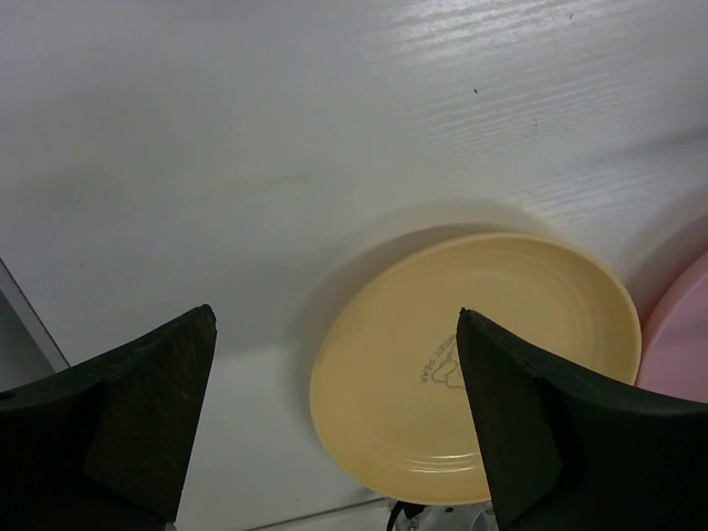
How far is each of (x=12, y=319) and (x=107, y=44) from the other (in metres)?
0.158

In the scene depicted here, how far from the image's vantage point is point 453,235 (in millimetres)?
241

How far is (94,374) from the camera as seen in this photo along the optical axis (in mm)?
87

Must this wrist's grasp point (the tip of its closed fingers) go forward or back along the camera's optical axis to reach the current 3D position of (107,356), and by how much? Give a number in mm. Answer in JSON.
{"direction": "back", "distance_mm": 51}

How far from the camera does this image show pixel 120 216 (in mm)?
219

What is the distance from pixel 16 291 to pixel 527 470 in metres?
0.262

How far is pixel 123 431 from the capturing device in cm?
8.8

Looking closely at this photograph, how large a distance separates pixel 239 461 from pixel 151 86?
238mm

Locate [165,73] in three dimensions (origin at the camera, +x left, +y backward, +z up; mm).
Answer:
(87, -194, 87)

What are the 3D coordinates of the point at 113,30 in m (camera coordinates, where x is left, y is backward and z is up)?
(0.106, -0.186, 0.102)

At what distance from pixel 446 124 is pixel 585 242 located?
11.0 cm

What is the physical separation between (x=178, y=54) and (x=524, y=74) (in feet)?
0.530

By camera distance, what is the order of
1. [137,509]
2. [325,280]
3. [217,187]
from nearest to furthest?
[137,509], [217,187], [325,280]

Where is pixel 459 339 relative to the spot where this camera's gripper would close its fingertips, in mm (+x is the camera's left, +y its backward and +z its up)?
(-42, 0, -7)

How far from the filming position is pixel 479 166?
0.738ft

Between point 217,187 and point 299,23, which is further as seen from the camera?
point 217,187

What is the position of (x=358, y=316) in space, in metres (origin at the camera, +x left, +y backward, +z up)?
(0.000, -0.244, -0.029)

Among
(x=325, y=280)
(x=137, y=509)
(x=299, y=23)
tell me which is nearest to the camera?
(x=137, y=509)

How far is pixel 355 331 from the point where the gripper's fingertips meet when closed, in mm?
102

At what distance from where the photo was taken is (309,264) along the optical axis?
24.0 cm

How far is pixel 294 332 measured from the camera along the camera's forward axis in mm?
256

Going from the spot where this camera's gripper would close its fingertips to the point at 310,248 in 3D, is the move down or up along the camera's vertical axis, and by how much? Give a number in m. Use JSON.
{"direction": "up", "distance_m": 0.028}

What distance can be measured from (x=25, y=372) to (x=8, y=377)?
11mm

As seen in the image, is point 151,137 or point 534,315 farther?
point 534,315

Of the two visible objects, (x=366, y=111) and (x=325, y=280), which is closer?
(x=366, y=111)

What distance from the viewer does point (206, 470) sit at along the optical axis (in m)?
0.296

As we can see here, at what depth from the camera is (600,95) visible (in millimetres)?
216
